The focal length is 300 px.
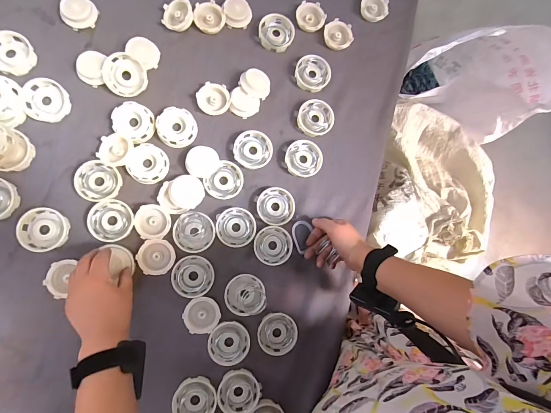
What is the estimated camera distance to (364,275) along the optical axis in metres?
0.42

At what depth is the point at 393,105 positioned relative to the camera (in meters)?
0.54

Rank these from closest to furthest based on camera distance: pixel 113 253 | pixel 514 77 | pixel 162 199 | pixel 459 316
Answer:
1. pixel 459 316
2. pixel 113 253
3. pixel 162 199
4. pixel 514 77

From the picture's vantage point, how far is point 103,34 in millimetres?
487

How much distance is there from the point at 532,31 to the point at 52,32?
2.817ft

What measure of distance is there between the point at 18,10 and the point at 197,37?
27.0 cm

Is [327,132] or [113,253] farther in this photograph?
[327,132]

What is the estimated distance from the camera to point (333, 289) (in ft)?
1.62

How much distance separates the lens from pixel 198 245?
1.576 feet

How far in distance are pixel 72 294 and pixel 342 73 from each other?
0.53 m

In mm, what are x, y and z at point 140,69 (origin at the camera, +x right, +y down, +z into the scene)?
(-209, -214, 469)

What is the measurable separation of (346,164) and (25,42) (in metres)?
0.53

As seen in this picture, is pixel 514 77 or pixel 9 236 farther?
pixel 514 77

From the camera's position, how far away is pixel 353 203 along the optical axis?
0.52 meters

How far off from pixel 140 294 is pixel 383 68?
1.829 feet

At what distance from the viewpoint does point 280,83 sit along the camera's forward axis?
52.0cm

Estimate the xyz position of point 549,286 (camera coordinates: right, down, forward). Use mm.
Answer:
(221, 65, 244)

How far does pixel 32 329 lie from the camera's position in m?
0.42

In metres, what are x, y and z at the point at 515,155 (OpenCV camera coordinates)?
(0.800, -0.170, 1.006)

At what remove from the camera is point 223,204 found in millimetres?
485

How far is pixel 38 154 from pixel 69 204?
0.287 ft

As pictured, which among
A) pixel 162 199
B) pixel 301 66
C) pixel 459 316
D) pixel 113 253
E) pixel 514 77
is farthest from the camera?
pixel 514 77

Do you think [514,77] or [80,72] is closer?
[80,72]
